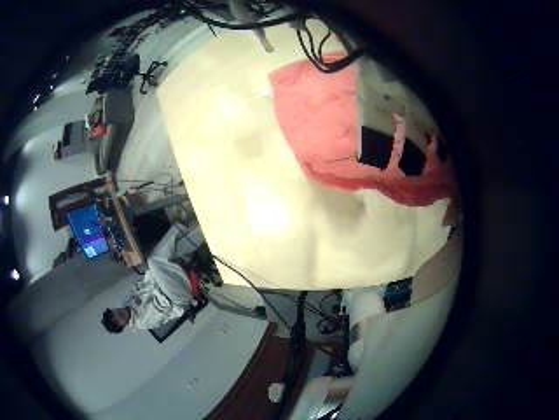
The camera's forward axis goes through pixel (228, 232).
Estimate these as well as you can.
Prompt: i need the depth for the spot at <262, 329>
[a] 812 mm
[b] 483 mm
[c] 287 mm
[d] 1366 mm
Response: [d]

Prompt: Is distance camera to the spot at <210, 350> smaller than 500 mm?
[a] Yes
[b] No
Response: [b]

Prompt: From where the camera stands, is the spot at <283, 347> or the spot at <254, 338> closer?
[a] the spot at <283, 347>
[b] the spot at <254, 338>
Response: [a]

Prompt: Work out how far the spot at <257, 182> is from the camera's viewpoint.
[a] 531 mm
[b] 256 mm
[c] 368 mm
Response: [b]

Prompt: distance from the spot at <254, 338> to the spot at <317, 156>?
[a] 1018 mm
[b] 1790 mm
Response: [b]

